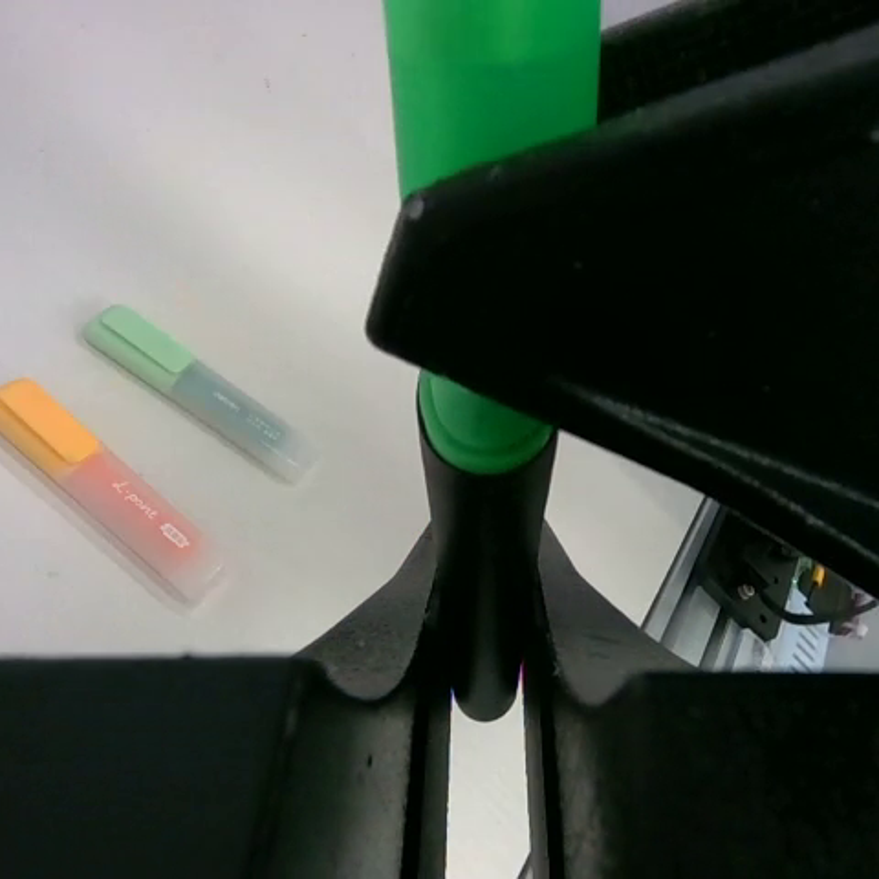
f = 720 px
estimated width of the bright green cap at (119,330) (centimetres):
2.3
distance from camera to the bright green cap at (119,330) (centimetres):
32.0
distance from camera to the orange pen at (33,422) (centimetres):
27.9
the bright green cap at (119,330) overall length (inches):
1.7
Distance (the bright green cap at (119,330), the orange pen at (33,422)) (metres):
0.060
